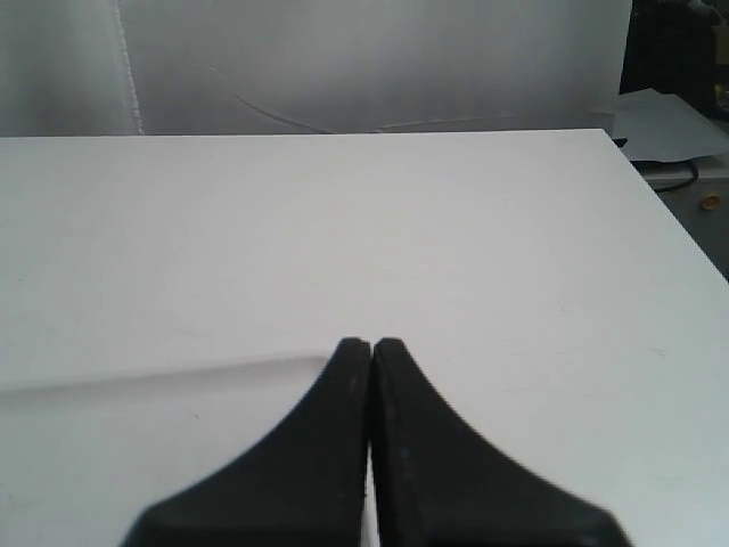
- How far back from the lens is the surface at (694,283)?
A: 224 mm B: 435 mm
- B
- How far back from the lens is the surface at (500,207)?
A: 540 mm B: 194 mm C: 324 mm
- A
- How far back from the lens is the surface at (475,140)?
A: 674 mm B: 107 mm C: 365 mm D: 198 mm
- A
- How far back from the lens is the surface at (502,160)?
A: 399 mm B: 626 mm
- B
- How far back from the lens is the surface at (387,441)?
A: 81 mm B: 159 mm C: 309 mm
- A
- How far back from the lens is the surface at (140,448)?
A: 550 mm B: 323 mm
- B
